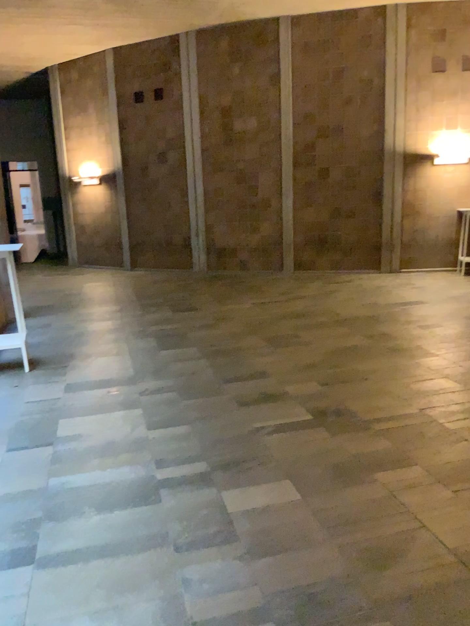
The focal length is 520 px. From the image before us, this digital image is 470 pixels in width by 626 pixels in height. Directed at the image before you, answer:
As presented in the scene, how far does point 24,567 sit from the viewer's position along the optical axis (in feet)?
7.34

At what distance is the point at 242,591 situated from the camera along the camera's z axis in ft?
6.74

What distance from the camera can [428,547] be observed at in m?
2.25

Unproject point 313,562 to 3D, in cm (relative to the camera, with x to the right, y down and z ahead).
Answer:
(34, 108, 220)

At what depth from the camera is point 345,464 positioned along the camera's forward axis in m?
2.97

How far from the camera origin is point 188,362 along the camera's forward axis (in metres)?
4.82

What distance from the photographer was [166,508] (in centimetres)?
262

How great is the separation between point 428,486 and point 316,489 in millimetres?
584

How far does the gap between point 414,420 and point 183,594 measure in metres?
2.04

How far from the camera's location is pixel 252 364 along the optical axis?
4.72m

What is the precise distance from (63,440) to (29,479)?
480 millimetres

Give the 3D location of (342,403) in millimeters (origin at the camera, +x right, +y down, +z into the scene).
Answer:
(799, 716, 3822)

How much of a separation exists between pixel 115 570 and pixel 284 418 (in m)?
1.69

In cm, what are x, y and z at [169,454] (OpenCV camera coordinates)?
(-40, 90, 316)

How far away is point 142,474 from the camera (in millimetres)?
2951

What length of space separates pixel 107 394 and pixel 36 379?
812mm

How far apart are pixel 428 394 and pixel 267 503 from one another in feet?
6.11

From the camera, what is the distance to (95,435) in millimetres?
3465
